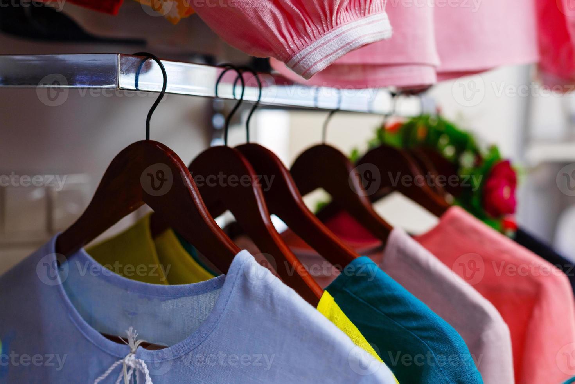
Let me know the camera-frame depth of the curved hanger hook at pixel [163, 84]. 842 millimeters
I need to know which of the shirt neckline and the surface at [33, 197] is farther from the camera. the surface at [33, 197]
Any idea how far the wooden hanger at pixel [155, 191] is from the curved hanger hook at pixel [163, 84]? 125 millimeters
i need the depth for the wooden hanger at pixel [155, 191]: 883 millimeters
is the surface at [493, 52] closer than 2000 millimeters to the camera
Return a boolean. true
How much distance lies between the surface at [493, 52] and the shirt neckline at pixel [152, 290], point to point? 575 millimeters
